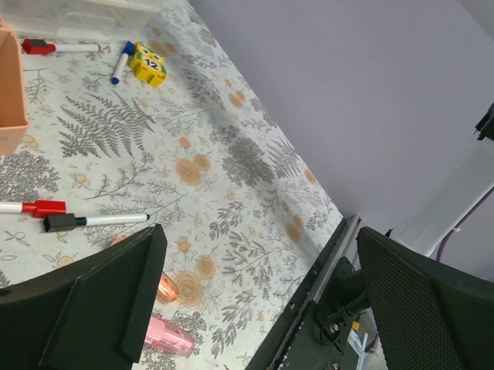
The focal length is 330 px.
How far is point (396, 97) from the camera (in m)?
0.74
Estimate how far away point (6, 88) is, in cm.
28.5
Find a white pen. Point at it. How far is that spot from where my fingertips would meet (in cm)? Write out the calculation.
Where the fingertips would meet: at (259, 230), depth ~ 14.9 cm
White pen: at (59, 223), depth ~ 29.1 cm
Forward = object depth - fingertip depth = 29.1 - 14.9 = 14.2 cm
Right of the fingertips ~ -17.9 cm
Down from the fingertips ~ 1.2 cm
Total distance = sqrt(forward**2 + right**2 + down**2) = sqrt(14.2**2 + (-17.9)**2 + 1.2**2) = 22.9 cm
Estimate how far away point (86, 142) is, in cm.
37.1
